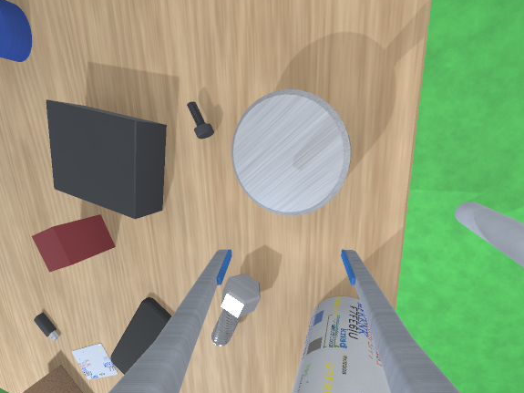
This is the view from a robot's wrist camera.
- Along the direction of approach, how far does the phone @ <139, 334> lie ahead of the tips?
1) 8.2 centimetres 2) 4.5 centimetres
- 1)
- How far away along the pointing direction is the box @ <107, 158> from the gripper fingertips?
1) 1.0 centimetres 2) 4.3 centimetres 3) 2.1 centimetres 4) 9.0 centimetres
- 4)
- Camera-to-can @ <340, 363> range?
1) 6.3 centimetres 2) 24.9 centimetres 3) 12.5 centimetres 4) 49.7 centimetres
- 3)
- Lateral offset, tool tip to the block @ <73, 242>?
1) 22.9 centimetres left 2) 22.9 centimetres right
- 1)
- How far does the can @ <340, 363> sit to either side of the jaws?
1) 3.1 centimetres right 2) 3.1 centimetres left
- 1)
